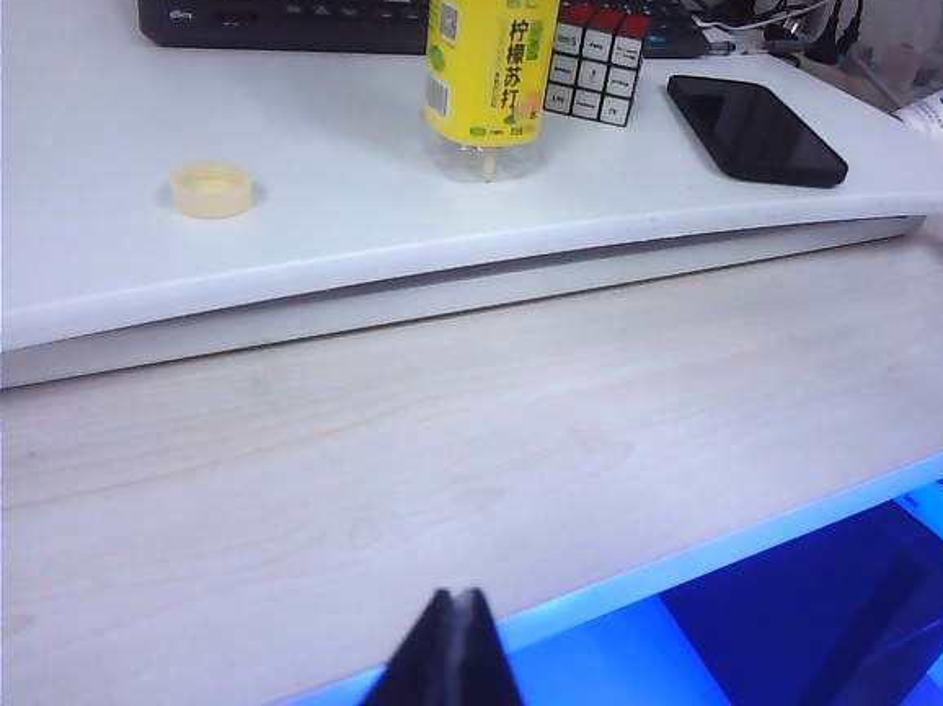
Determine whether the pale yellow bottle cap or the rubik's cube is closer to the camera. the pale yellow bottle cap
